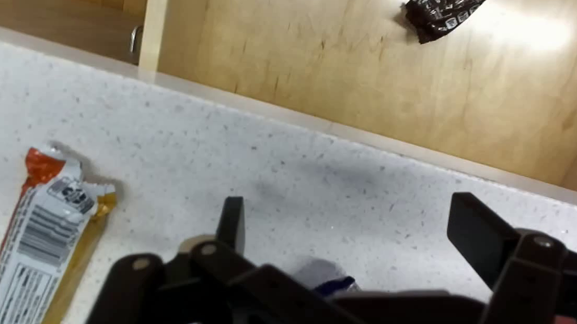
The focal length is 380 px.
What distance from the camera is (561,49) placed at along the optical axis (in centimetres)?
31.4

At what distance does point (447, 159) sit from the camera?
212 mm

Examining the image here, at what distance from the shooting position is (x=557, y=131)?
33.5 cm

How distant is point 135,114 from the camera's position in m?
0.194

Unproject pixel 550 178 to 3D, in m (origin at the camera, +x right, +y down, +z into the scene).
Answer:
(0.233, 0.015, 0.348)

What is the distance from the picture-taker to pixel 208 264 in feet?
0.340

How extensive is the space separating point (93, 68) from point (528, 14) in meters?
0.317

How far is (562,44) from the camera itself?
12.32 inches

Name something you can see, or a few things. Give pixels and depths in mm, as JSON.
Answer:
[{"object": "glossy dark brown packet", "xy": [450, 9], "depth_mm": 286}, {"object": "white speckled countertop", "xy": [157, 134], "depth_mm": 197}]

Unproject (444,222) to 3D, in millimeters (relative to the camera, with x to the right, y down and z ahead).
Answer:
(81, 31, 202)

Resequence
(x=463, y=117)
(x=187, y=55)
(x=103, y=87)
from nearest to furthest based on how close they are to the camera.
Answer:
(x=103, y=87)
(x=187, y=55)
(x=463, y=117)

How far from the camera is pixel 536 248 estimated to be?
0.110m

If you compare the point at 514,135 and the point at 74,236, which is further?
the point at 514,135

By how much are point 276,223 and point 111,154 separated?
0.317ft

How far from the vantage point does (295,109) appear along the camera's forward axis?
0.343 metres

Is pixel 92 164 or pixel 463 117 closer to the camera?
pixel 92 164

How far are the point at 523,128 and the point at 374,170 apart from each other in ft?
0.702

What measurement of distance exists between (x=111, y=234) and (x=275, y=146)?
4.38 inches
